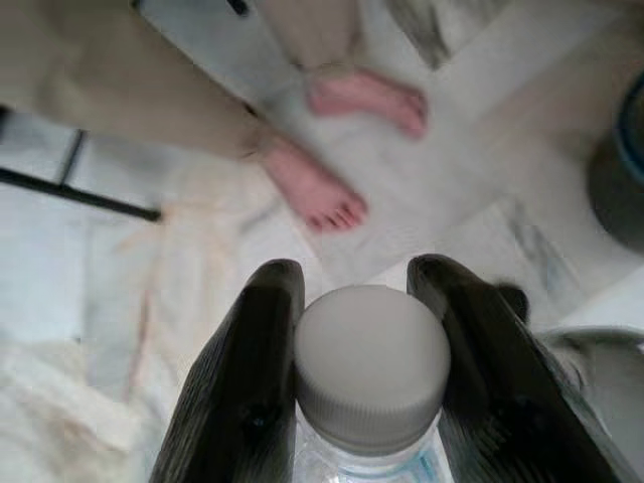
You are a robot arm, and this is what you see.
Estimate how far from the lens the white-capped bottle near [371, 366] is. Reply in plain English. The white-capped bottle near [371, 366] has a depth from the camera of 0.068 m.
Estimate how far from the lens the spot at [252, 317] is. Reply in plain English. The spot at [252, 317] has a depth from the camera of 0.069 m.
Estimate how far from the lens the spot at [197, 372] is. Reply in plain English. The spot at [197, 372] has a depth from the camera of 0.064 m.
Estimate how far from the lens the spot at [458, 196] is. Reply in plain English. The spot at [458, 196] has a depth from the camera of 0.652 m.
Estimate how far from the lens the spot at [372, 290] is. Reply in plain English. The spot at [372, 290] has a depth from the camera of 0.081 m.
